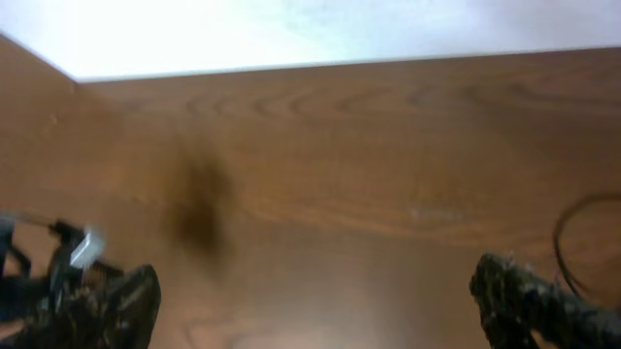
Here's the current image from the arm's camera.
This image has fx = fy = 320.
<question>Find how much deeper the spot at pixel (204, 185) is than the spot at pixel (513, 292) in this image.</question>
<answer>approximately 24.0 in</answer>
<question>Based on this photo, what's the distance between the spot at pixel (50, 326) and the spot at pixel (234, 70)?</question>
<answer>approximately 31.1 in</answer>
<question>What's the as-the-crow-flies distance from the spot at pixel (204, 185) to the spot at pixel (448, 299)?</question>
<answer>approximately 20.0 in</answer>
